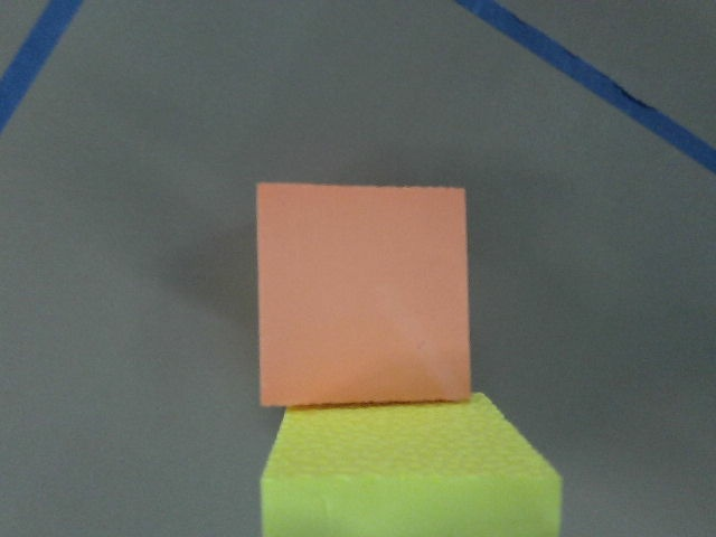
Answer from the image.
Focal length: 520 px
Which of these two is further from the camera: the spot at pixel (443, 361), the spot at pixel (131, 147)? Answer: the spot at pixel (131, 147)
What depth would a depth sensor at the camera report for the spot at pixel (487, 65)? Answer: about 21.9 cm
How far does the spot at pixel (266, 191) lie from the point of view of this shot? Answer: about 14.5 cm
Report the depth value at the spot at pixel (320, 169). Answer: about 20.8 cm
